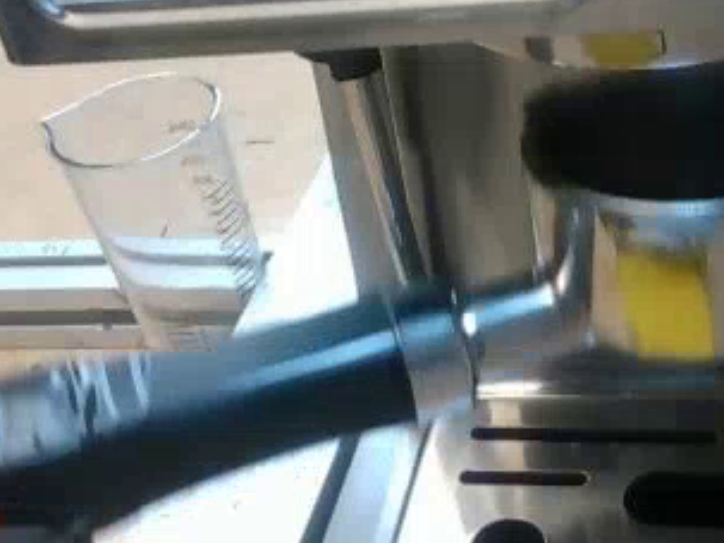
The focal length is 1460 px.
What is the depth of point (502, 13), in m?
0.214
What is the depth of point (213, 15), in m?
0.221
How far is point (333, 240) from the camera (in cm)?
49.3
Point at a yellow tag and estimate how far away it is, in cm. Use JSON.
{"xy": [663, 285], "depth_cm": 25.5}
